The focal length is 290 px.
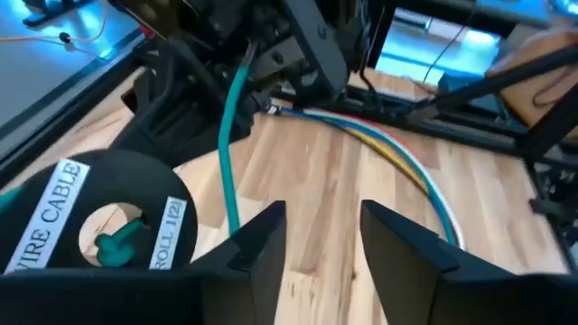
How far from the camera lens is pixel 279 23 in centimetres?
13.2

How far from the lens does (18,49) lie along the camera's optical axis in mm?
1921

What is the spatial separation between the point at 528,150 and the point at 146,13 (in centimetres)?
60.4

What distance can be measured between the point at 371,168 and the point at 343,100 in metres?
0.148

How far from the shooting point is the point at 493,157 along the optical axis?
0.513 m

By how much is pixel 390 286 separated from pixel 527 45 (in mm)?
1370

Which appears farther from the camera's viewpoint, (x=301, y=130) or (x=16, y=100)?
(x=16, y=100)

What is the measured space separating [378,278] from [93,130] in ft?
1.602

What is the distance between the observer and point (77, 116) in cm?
44.5

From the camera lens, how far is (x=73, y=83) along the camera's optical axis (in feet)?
5.804

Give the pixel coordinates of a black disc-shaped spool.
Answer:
(89, 229)

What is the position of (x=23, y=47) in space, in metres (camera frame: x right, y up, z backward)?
(-1.801, 0.790, -1.942)

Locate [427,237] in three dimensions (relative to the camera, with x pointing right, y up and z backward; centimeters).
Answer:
(3.5, -1.9, -7.4)

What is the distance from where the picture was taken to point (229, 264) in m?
0.060

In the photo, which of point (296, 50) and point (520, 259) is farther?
point (520, 259)

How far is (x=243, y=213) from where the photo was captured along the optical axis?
380mm

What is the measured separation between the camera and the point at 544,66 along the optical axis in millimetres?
404
